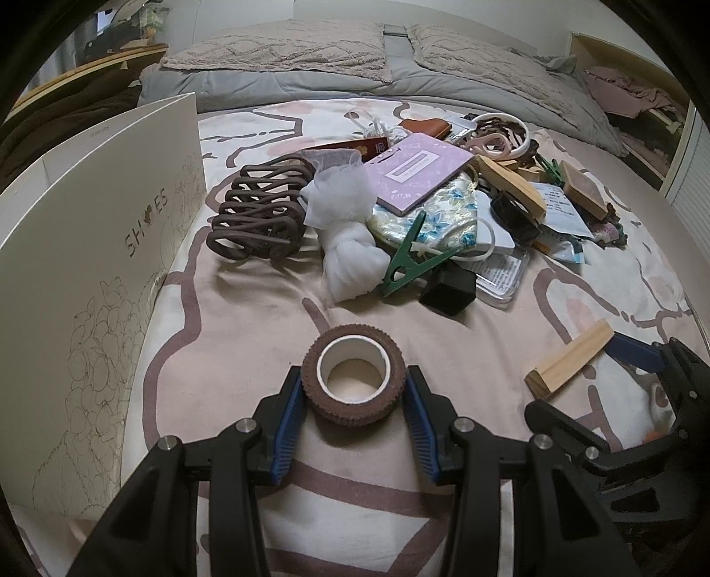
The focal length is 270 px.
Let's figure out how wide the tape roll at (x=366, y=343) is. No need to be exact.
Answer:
4 cm
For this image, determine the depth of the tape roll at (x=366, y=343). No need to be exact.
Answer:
11 cm
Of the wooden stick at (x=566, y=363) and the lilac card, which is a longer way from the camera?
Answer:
The lilac card
